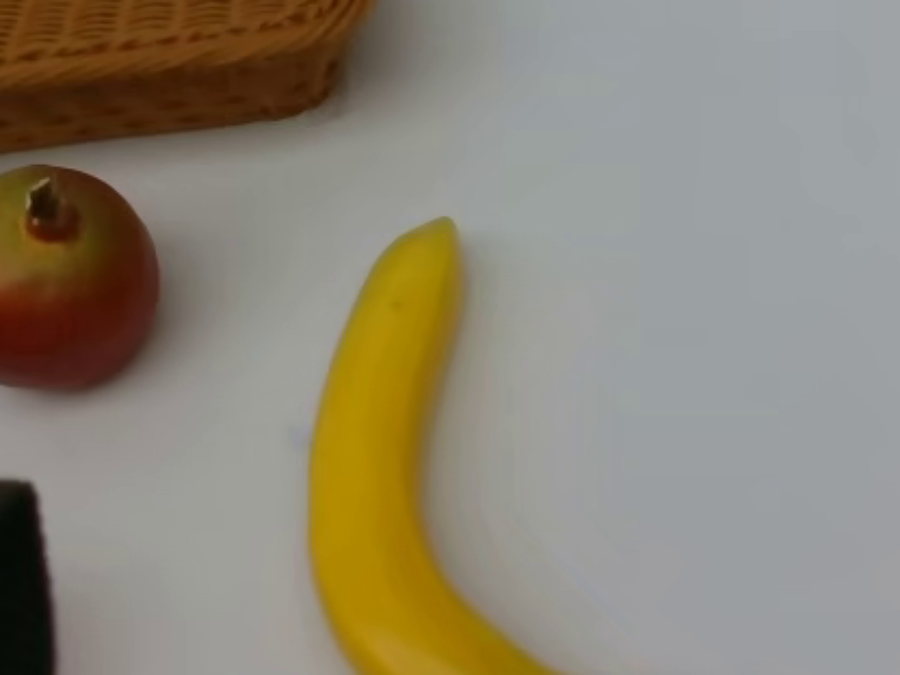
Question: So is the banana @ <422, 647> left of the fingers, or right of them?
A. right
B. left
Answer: B.

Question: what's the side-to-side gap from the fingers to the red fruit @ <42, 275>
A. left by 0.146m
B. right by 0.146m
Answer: A.

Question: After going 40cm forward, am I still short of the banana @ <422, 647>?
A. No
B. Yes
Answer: A.

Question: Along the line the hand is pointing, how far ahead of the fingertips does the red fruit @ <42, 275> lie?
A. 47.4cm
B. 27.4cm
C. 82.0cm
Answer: B.

